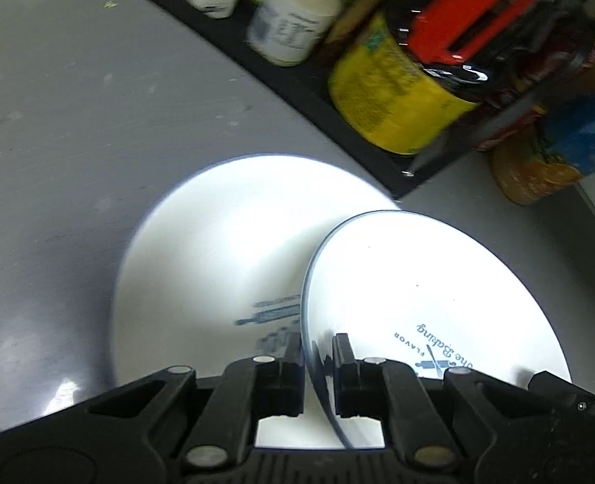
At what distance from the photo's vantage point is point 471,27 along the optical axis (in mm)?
190

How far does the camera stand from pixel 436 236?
0.198 meters

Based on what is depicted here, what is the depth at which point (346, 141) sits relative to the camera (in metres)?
0.285

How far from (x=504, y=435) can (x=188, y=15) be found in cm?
32.1

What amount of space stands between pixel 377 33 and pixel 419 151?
0.099 m

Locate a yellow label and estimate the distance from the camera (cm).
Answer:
[388,93], 23.5 cm

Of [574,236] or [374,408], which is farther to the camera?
[574,236]

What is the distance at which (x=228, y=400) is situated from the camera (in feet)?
0.260

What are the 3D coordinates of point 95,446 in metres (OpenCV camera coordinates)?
(-0.037, 0.037, 0.057)

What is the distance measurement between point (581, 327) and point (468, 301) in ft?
1.066

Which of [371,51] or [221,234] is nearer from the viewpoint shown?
[221,234]

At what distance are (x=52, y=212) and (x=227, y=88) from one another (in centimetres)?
15.3

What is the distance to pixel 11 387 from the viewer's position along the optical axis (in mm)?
154

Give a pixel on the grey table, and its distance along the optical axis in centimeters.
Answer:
(37,152), 19.6 centimeters

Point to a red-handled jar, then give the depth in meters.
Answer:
(476, 10), 0.168 meters

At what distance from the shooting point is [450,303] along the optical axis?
0.201m

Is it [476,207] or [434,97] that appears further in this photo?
[476,207]

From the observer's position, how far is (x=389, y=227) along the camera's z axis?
7.54 inches

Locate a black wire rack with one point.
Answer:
(325,110)

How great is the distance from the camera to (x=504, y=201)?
1.242 ft

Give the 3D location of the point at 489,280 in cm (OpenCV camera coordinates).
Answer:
(10.9, 2.2, 20.2)
